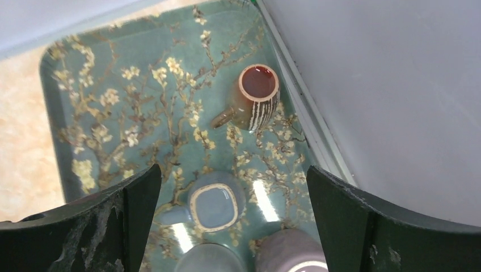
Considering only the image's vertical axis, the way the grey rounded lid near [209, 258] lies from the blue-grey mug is down.
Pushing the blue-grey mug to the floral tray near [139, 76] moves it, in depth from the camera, farther
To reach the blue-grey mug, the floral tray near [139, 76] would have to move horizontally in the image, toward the right.
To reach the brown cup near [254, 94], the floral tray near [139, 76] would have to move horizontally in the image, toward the right.
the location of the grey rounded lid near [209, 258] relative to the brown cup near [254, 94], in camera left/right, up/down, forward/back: 5 cm left, 19 cm down and 5 cm forward
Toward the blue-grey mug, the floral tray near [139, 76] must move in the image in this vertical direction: down.
